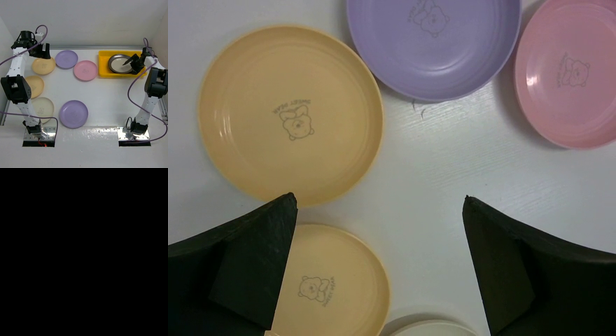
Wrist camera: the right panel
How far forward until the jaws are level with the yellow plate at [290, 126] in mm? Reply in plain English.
The yellow plate at [290, 126] lies ahead of the gripper tips, along the gripper axis, by 162 mm.
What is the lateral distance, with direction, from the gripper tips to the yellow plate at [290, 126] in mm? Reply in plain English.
The TCP must translate sideways to align with the yellow plate at [290, 126], by 113 mm left.
